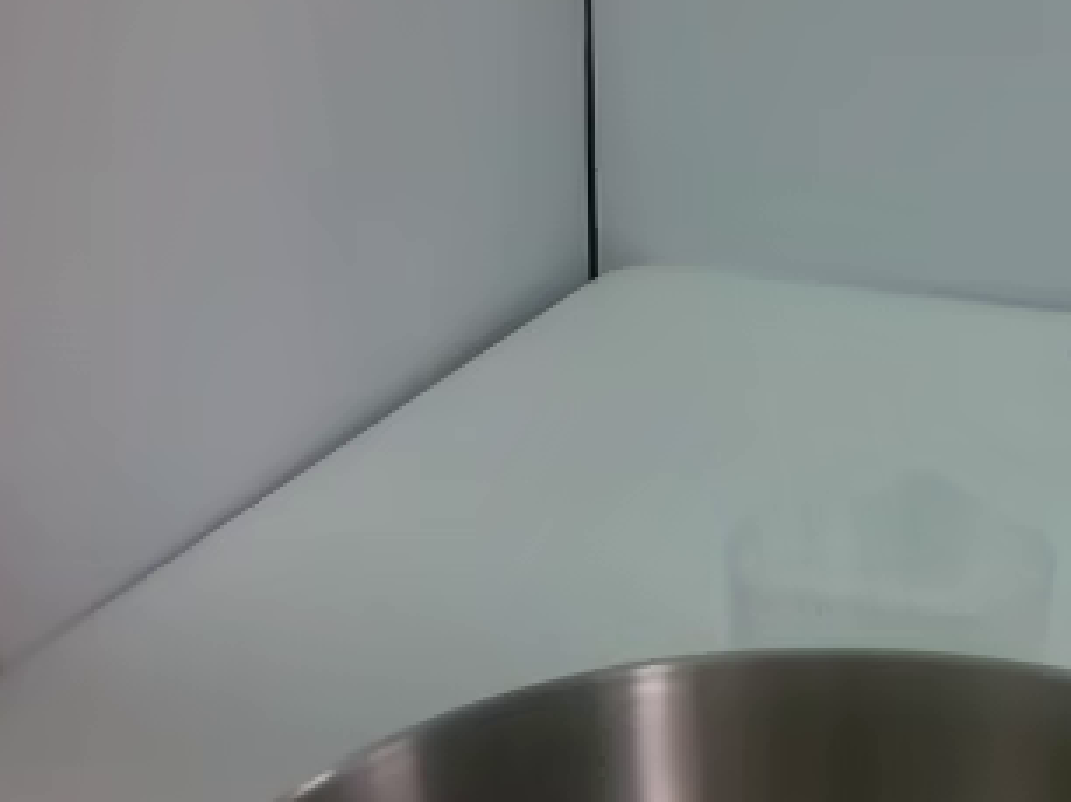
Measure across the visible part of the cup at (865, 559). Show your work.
Actual size ≈ 9.6 cm
Edge pixels: (726, 553), (1054, 569)
Apparent size = sqrt((1054 - 726)^2 + (569 - 553)^2) = 328 px
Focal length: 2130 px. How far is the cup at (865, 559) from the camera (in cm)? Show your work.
Depth = focal length * actual size / apparent size = 2130 * 9.6 / 328 = 62.3 cm
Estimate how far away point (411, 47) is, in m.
0.719
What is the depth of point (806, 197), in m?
0.854
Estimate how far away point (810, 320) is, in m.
0.820
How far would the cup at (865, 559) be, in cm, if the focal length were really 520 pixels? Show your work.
Depth = focal length * actual size / apparent size = 520 * 9.6 / 328 = 15.2 cm
